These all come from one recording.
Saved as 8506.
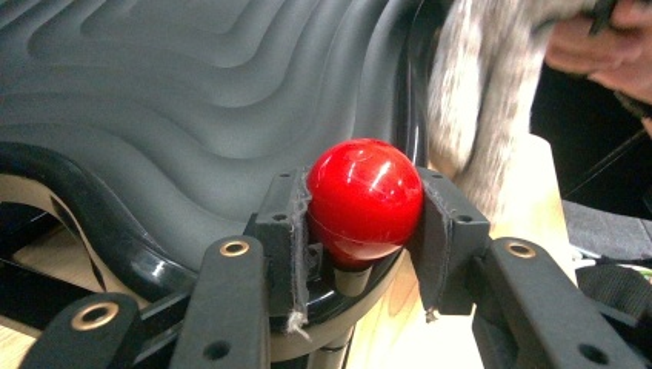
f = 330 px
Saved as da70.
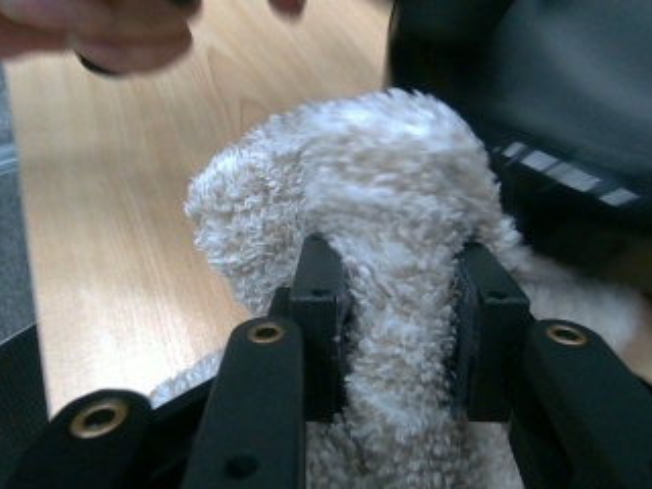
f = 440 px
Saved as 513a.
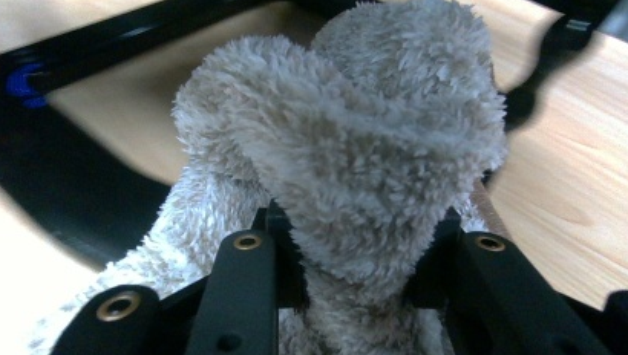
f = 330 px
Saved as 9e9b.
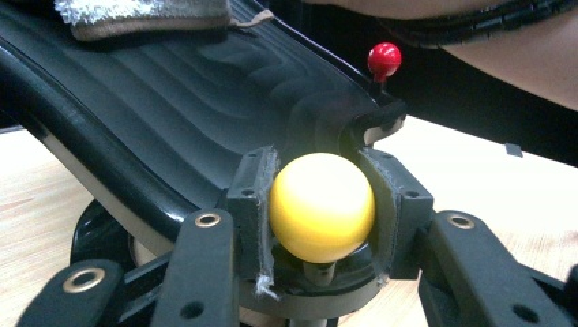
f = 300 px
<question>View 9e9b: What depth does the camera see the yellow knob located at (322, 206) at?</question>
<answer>3.2 inches.</answer>
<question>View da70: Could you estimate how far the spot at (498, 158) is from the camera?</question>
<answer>Approximately 4.3 inches.</answer>
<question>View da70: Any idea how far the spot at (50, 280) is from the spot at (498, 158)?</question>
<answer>roughly 7.5 inches</answer>
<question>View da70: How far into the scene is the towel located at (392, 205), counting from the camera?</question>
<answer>It's 3.6 inches away.</answer>
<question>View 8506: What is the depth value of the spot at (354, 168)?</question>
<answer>Maybe 3.4 inches.</answer>
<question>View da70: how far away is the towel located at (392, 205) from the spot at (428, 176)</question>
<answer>It comes to 0.4 inches.</answer>
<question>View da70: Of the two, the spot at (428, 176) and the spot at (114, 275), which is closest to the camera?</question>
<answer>the spot at (428, 176)</answer>
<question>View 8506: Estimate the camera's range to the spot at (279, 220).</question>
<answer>I'd say 3.1 inches.</answer>
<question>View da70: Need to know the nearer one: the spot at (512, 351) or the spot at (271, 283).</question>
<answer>The spot at (512, 351) is nearer.</answer>
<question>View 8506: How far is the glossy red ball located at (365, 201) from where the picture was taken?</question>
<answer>3.2 inches, roughly.</answer>
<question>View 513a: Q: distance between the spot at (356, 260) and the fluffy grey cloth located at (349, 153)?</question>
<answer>That's roughly 0.9 inches.</answer>
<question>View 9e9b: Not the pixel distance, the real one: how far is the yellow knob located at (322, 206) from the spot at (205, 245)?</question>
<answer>roughly 1.3 inches</answer>
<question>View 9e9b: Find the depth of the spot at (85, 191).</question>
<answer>Maybe 12.1 inches.</answer>
